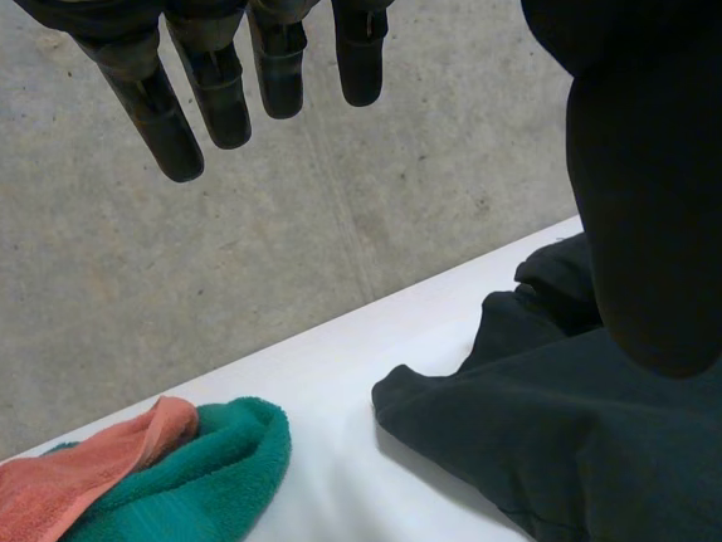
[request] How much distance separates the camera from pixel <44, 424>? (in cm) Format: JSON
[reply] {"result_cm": 58.1}
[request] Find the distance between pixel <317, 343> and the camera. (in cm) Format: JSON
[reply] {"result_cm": 60.6}
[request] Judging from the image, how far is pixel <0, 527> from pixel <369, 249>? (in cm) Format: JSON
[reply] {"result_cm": 49.6}
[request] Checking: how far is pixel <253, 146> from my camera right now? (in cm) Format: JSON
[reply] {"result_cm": 62.3}
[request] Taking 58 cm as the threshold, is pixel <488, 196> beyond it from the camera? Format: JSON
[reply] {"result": true}
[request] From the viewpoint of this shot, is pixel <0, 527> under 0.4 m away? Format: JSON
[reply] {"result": true}
